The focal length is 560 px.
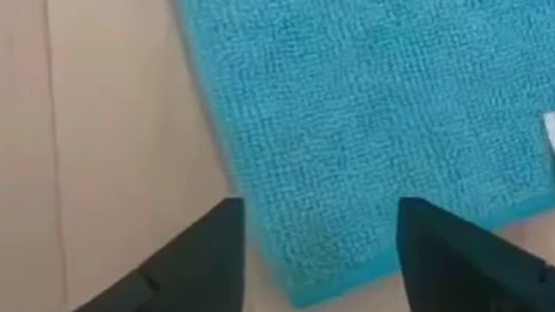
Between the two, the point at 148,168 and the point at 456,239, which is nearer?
the point at 456,239

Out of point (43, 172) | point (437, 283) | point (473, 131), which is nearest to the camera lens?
point (437, 283)

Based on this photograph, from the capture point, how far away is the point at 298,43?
144 millimetres

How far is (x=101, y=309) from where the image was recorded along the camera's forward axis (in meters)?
0.063

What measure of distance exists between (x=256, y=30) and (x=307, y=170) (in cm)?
3.8

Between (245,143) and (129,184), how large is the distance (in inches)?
1.19

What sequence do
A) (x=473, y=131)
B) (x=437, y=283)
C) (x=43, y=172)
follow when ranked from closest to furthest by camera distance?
(x=437, y=283), (x=43, y=172), (x=473, y=131)

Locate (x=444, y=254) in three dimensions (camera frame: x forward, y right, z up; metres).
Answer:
(0.083, 0.025, -0.014)

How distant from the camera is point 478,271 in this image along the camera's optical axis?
75 millimetres

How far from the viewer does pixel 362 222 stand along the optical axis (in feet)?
0.472

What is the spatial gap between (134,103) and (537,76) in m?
0.112

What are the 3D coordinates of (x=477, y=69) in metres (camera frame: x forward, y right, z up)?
(0.155, 0.056, 0.024)

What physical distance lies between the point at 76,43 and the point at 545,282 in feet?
0.371

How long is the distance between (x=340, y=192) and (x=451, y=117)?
38mm

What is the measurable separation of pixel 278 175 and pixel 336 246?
0.023 m

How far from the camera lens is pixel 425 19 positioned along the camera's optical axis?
153 millimetres

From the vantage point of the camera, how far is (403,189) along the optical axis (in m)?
0.148

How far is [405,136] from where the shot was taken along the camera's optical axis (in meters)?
0.149

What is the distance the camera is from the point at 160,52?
0.454 feet

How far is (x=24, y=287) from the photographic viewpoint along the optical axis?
131mm

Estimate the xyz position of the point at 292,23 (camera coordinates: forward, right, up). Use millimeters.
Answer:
(144, 4, 35)

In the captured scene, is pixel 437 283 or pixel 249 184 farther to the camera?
pixel 249 184

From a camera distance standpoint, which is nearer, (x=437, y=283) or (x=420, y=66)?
(x=437, y=283)
